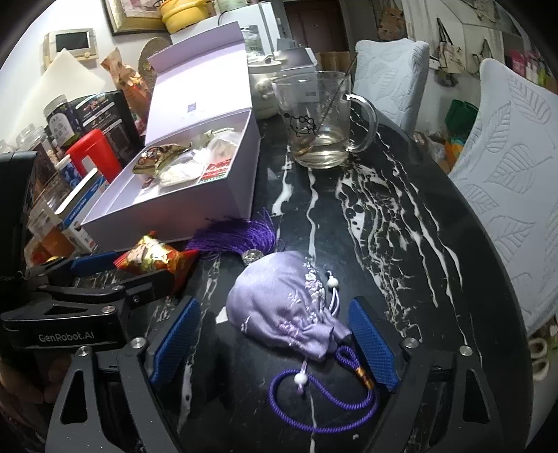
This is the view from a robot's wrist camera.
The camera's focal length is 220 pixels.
<question>How far back is pixel x=235, y=99 relative to pixel x=279, y=402, as seen by the camera? Reply in plain English.</question>
<answer>Relative to the camera, pixel x=235, y=99 is deeper than pixel x=279, y=402 by 8.3 in.</answer>
<question>the depth at pixel x=399, y=187? Reply in plain English.</question>
<answer>Relative to the camera, pixel x=399, y=187 sits at a depth of 7.8 in.</answer>
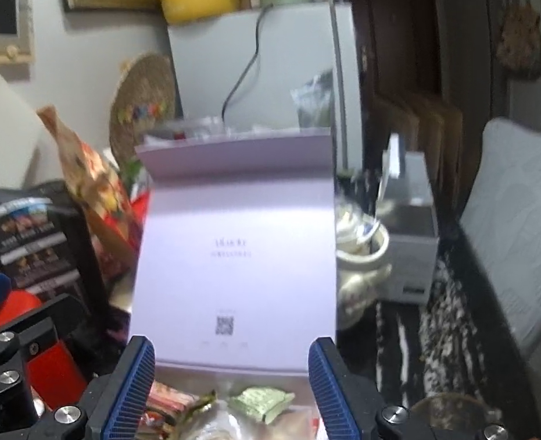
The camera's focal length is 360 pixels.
<question>How far back is pixel x=437, y=105 relative to pixel x=114, y=212, as seen by the camera? Reply in plain English.</question>
<answer>Relative to the camera, pixel x=437, y=105 is deeper than pixel x=114, y=212 by 31.2 in.</answer>
<question>the depth at pixel x=479, y=117? Reply in plain English.</question>
<answer>Relative to the camera, pixel x=479, y=117 sits at a depth of 106.3 in.</answer>
